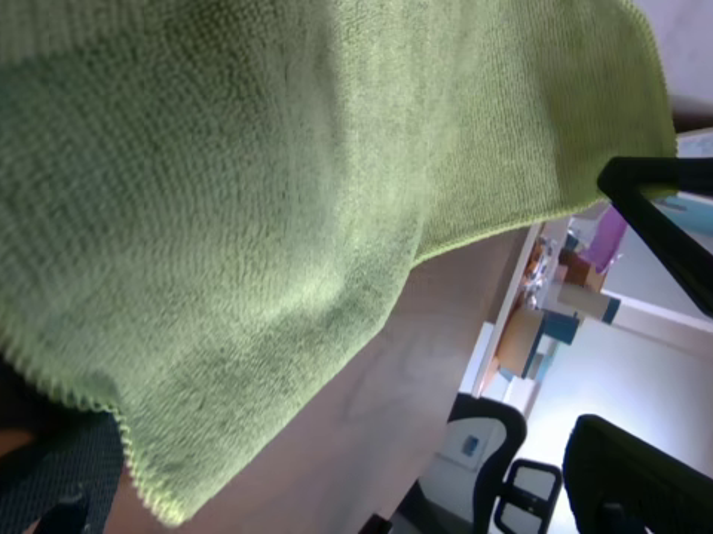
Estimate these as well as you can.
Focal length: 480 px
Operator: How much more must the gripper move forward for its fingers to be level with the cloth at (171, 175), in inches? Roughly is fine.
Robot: Looks like 1 in.
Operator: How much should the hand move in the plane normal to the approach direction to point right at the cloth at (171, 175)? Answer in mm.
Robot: Go 32 mm left and 46 mm up.
